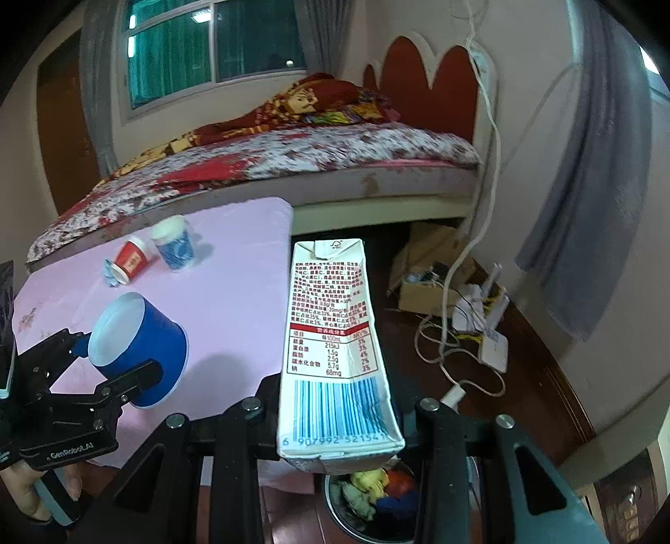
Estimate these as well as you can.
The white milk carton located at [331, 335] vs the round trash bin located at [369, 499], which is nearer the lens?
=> The white milk carton
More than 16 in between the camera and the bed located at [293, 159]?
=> Yes
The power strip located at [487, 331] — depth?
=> 73.1 cm
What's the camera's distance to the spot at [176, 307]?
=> 33.2 cm
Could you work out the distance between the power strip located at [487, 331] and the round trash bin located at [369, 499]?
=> 62.2 cm
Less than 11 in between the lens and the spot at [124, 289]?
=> No
